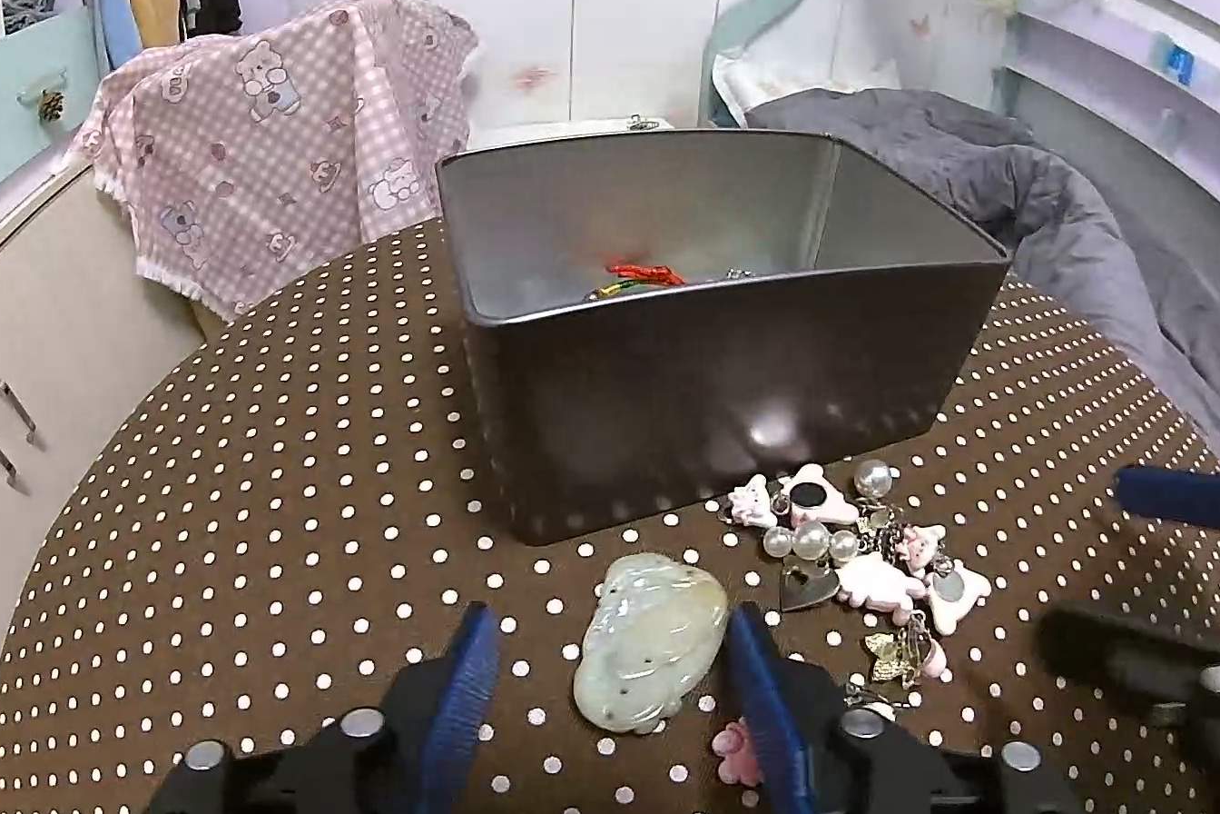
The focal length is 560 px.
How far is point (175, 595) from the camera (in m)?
0.123
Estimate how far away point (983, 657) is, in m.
0.118
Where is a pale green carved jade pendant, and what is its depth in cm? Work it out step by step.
Location: (650, 649)
Edges: (586, 629), (712, 664)
Span in pixels = sqrt((712 - 586)^2 + (664 - 629)^2) = 131 px
Physical span ≈ 2.8 cm
Depth = focal length * physical span / span in pixels = 560 * 2.8 / 131 = 12.0 cm
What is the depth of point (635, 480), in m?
0.132
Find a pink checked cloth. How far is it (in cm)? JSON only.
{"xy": [276, 135], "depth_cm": 59.5}
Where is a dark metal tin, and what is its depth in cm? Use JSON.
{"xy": [730, 408], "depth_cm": 12.3}
